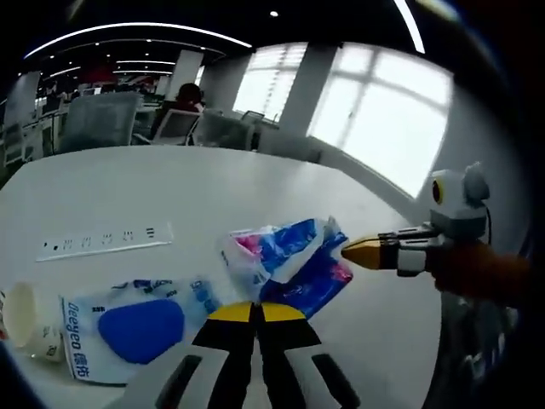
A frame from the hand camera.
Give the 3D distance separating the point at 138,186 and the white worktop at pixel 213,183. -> 8.2 inches
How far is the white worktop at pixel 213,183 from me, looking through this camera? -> 19.1 inches
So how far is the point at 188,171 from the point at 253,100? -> 142.4 inches
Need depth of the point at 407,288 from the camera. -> 13.5 inches
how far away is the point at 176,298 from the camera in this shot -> 7.6 inches
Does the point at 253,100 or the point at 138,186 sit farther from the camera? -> the point at 253,100
